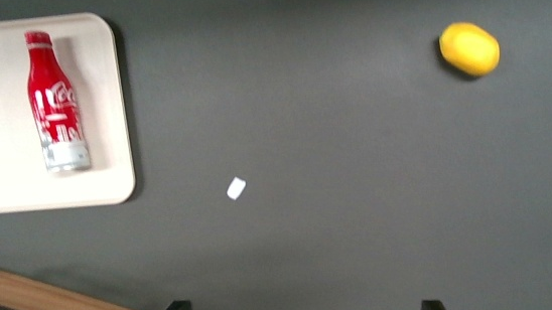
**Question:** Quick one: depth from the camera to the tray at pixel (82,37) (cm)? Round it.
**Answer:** That's 54 cm.

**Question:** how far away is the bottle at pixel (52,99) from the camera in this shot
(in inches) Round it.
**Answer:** About 20 in from the camera.

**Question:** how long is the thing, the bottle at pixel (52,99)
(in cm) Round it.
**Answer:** It's 18 cm long.

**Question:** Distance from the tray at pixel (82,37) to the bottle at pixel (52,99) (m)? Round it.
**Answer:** 0.10 m

